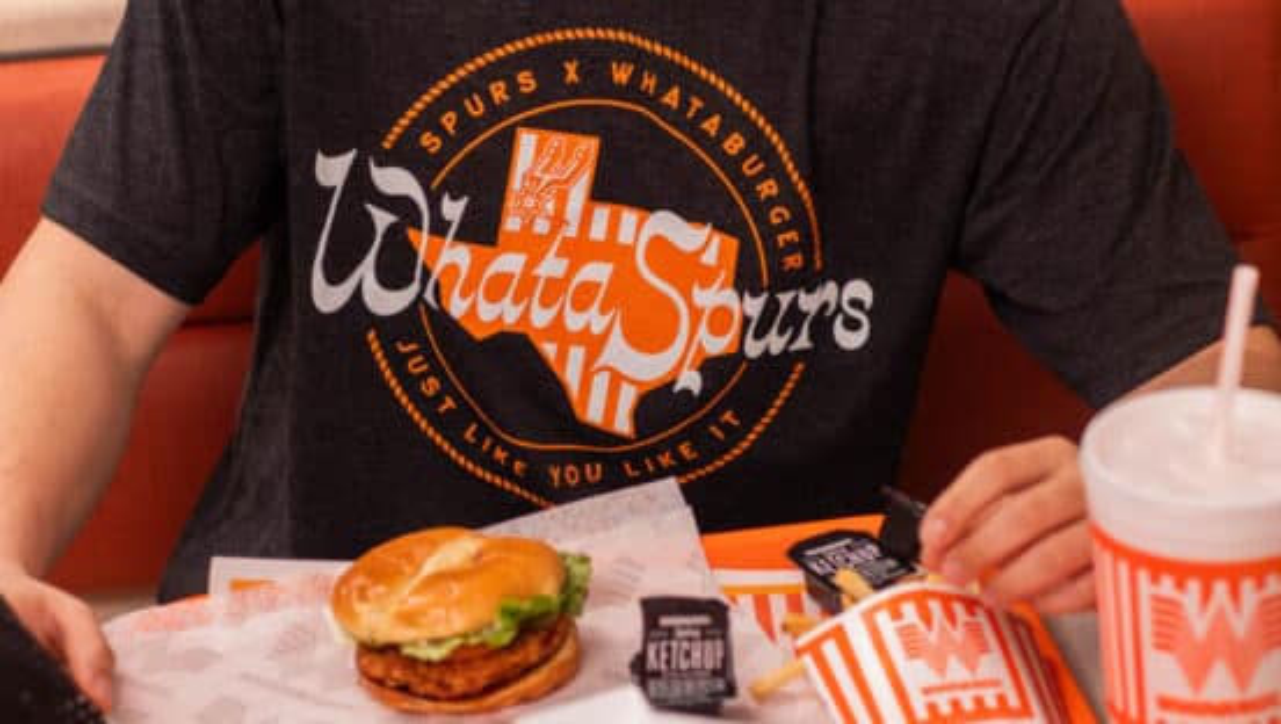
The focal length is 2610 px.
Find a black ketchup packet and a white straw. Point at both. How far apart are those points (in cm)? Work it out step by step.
Black ketchup packet: at (845, 558), depth ≈ 133.2 cm
White straw: at (1233, 353), depth ≈ 106.2 cm
Offset across the image ≈ 17.1 cm
Depth offset = 133.2 - 106.2 = 27.0 cm
Distance = √(offset across the image² + depth offset²) = √(17.1² + 27.0²) = 32.0 cm
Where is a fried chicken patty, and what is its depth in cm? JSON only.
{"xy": [462, 664], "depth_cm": 128.2}
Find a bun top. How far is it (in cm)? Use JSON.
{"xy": [439, 583], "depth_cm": 129.9}
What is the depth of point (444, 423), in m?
1.55
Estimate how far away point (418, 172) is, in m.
1.52
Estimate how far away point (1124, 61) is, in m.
1.54
